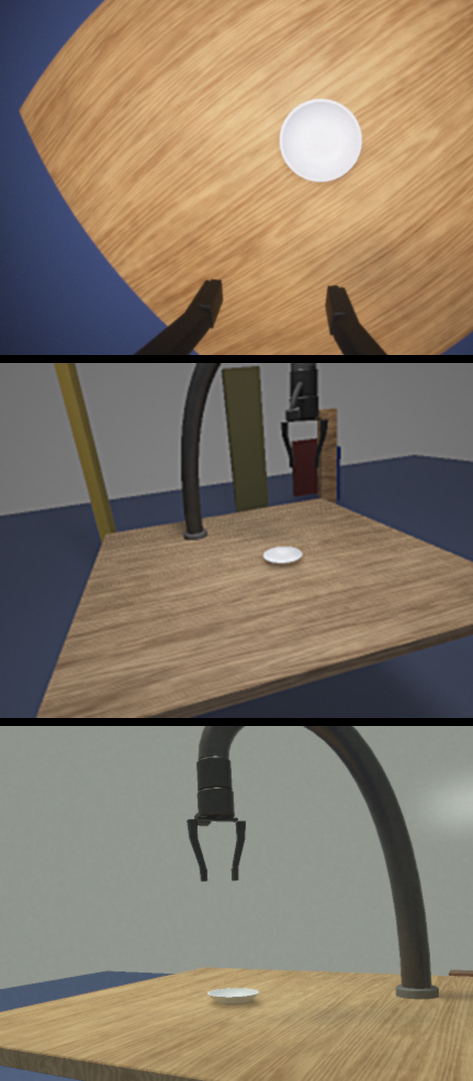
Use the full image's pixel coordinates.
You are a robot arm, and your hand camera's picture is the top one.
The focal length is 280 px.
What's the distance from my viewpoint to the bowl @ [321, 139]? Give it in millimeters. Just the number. 363
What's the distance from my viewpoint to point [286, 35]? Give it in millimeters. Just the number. 345
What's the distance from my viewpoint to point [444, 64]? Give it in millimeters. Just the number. 307
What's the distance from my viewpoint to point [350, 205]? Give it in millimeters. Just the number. 378
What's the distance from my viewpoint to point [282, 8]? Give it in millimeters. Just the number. 338
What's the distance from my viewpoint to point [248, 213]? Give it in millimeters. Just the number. 407
